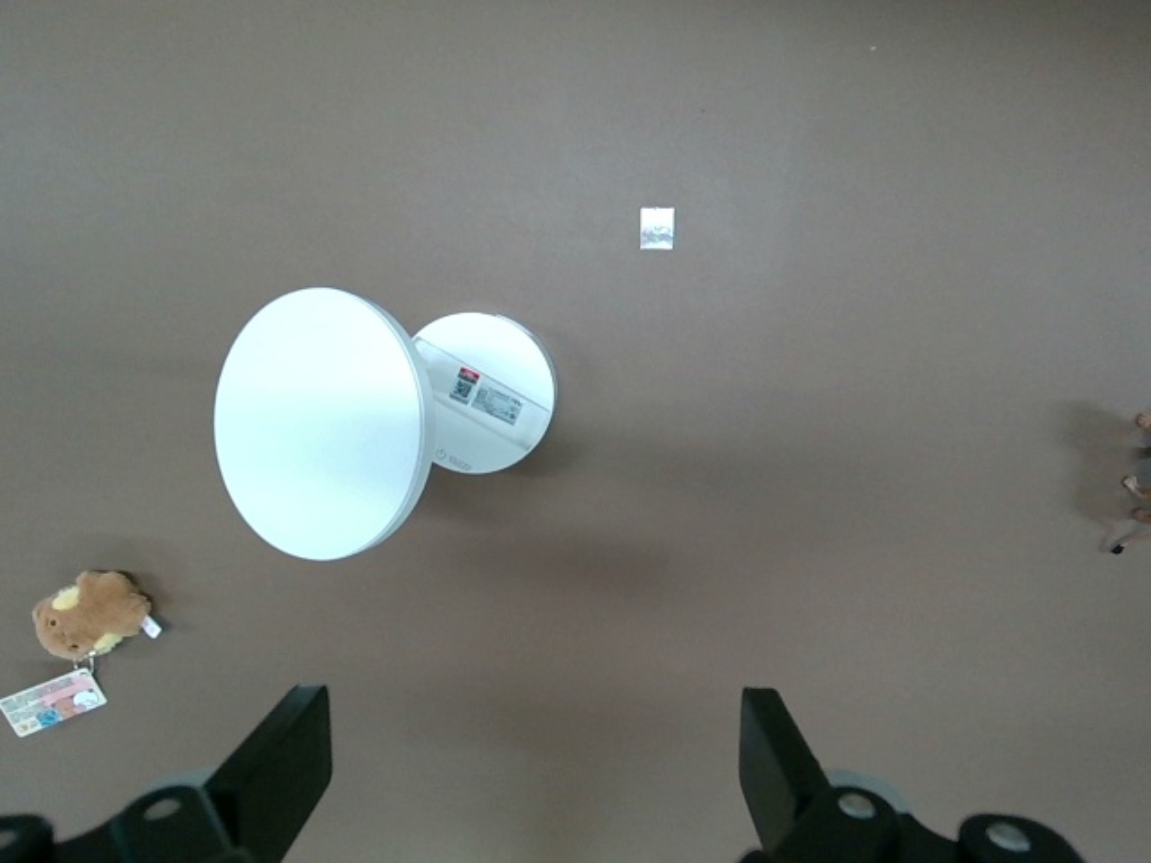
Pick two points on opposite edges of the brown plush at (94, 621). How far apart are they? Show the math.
Real size: about 5.7 cm
Opposite edges: (71, 587), (112, 646)
Size in pixels = sqrt((112 - 71)^2 + (646 - 587)^2) = 72 px
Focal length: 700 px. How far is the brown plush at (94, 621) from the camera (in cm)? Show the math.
Depth = focal length * real size / size in pixels = 700 * 5.7 / 72 = 55.4 cm
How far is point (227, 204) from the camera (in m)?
0.514
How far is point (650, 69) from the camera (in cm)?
49.1
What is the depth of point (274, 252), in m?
0.520
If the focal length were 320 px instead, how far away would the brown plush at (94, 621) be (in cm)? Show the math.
Depth = focal length * real size / size in pixels = 320 * 5.7 / 72 = 25.3 cm
